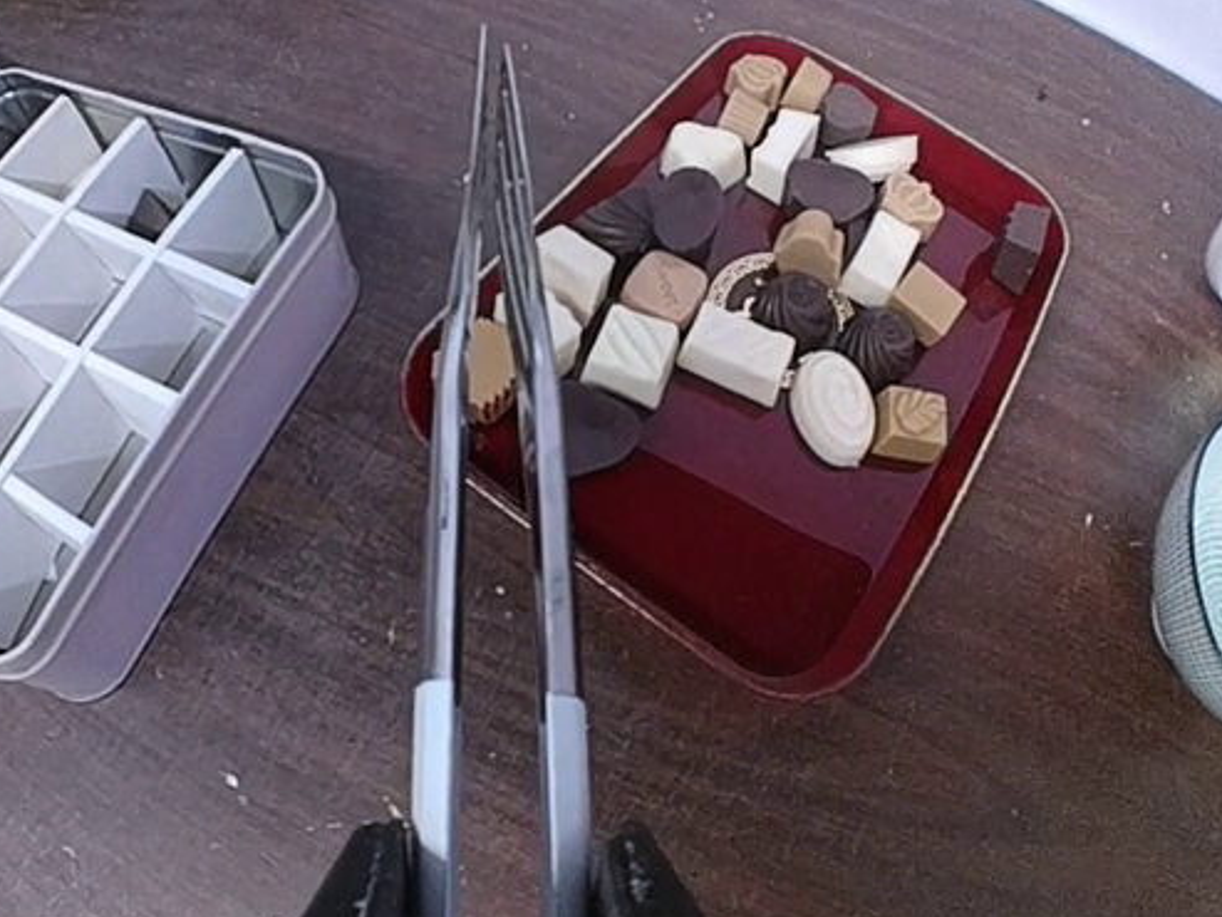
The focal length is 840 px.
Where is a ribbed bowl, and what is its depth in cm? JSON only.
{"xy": [1210, 544], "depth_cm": 22.2}
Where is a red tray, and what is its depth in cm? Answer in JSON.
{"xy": [777, 561], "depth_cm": 24.6}
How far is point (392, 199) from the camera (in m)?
0.316
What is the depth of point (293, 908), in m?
0.207
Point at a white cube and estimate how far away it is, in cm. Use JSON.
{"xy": [633, 353], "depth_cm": 26.1}
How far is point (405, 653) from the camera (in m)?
0.240
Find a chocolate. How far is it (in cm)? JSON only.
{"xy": [881, 338], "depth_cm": 25.9}
